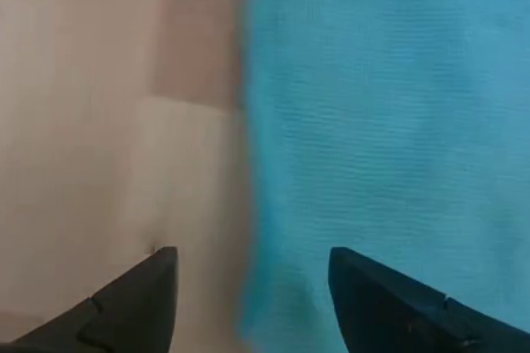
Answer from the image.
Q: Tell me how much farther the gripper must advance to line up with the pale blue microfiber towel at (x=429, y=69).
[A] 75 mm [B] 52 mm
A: [B] 52 mm
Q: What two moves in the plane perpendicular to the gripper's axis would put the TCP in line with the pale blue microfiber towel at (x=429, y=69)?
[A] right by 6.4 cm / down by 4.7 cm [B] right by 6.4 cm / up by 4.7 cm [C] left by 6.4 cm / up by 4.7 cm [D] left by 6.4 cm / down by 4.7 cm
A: [B] right by 6.4 cm / up by 4.7 cm
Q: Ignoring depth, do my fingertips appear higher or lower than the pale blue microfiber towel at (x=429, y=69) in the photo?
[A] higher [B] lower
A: [B] lower
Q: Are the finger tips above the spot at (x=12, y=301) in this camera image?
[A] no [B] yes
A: [B] yes
